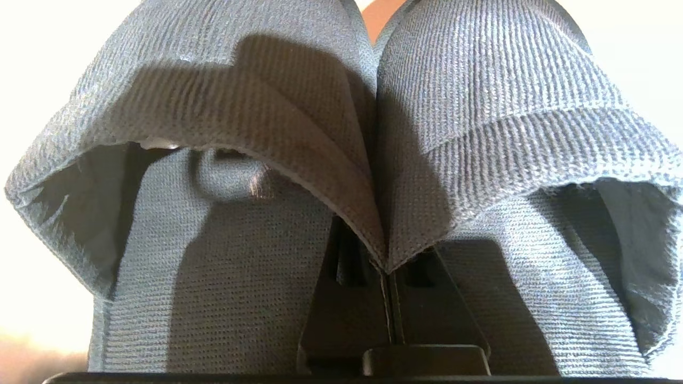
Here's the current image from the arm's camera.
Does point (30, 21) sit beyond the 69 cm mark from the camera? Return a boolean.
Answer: false
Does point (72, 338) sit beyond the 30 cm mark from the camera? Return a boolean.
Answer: true
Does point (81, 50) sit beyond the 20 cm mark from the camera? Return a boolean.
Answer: true
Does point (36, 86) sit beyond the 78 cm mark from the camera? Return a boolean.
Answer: false
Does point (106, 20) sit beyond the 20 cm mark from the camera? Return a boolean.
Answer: true
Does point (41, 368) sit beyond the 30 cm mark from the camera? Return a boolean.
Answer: true
